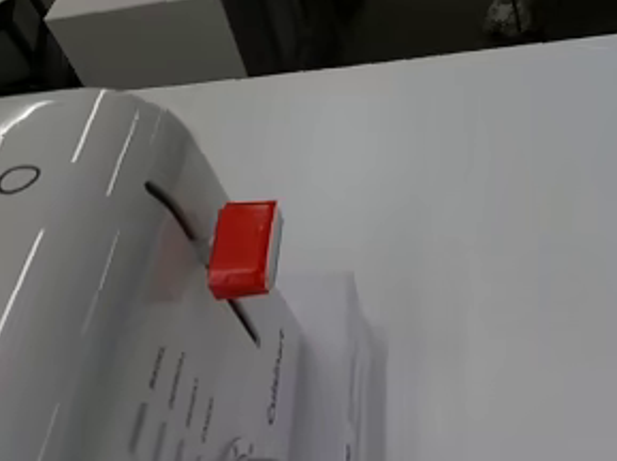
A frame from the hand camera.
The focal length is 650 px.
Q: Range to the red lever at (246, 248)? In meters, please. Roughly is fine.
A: Relative to the camera, the red lever at (246, 248) sits at a depth of 0.22 m.
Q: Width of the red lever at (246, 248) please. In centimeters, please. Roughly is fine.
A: A grasp on the red lever at (246, 248) requires a jaw opening of about 2 cm.
